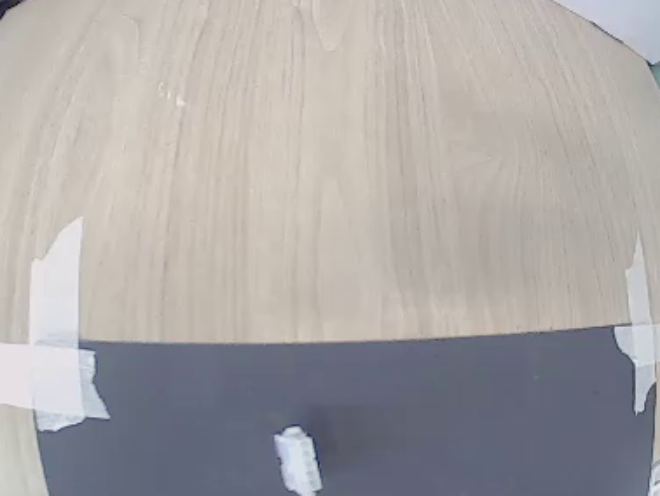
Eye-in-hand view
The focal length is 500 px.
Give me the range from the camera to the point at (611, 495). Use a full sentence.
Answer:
In this image, the depth of the point at (611, 495) is roughly 24.5 cm.
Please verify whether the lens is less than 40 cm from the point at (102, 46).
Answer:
yes
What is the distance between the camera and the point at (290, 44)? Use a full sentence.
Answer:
In this image, the depth of the point at (290, 44) is roughly 26.1 cm.
